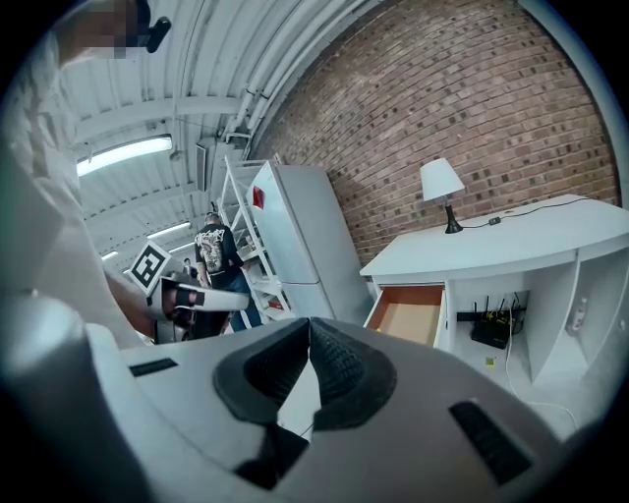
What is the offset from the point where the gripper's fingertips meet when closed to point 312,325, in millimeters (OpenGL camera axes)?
(7, -4, 7)

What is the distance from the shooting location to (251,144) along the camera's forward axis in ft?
6.175

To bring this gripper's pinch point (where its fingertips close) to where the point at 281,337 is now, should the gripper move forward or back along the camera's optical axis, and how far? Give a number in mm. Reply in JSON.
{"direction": "back", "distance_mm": 29}

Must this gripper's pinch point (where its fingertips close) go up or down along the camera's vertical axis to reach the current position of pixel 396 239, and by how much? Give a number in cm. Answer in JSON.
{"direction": "up", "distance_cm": 10.4}

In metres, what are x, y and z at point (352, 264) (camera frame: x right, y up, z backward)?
(0.332, -0.151, -1.211)

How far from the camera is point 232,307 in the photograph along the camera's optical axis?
0.620 feet

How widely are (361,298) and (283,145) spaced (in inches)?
72.36

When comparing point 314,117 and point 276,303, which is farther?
point 276,303

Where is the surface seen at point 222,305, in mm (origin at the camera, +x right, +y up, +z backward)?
(-127, -83, -184)

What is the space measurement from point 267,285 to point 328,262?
0.974 metres

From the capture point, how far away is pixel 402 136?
0.756 metres

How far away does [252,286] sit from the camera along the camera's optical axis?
2.131 metres

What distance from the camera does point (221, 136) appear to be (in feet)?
5.360

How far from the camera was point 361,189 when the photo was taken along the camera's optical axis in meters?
1.118

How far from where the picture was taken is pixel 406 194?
0.888 m

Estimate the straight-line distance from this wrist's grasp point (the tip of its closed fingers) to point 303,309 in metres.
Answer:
1.175

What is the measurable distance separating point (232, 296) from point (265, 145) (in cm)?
222.9

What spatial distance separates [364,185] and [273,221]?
0.749m

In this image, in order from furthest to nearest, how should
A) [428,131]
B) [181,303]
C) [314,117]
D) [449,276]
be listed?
[314,117]
[428,131]
[449,276]
[181,303]

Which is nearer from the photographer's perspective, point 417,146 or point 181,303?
point 181,303

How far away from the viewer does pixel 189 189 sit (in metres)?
2.375

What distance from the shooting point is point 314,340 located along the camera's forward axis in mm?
94

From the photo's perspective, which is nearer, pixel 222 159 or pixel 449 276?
pixel 449 276

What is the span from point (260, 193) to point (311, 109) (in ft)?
3.288

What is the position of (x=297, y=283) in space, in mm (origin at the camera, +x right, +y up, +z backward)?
(-115, -277, -1096)

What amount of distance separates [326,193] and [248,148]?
5.335 ft

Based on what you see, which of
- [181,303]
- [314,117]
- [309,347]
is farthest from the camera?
[314,117]
